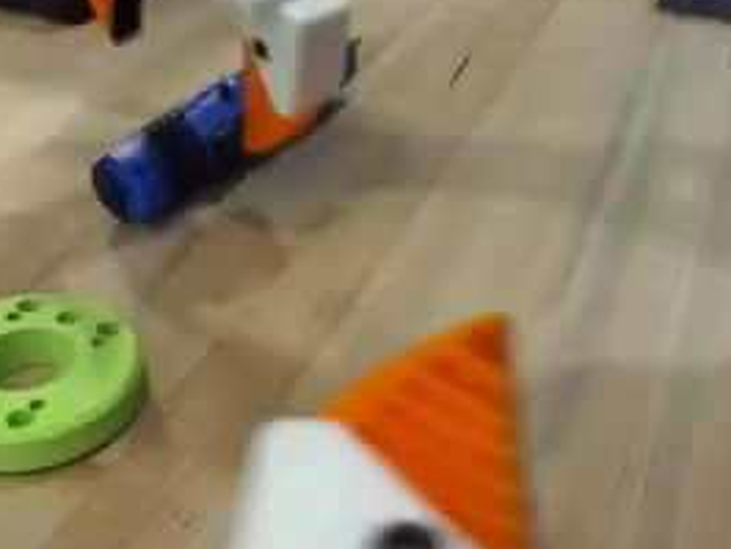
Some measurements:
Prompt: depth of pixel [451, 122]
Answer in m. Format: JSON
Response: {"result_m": 0.62}

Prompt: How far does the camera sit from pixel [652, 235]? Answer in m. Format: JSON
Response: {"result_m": 0.52}

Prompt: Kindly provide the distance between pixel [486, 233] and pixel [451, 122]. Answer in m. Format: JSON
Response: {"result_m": 0.12}

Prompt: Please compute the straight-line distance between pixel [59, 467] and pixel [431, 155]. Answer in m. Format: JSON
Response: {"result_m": 0.29}

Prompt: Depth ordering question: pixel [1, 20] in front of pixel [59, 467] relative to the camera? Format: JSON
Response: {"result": false}

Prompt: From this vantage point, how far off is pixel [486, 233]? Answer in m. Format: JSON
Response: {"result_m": 0.52}

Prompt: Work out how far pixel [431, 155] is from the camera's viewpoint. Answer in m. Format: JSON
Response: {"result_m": 0.59}

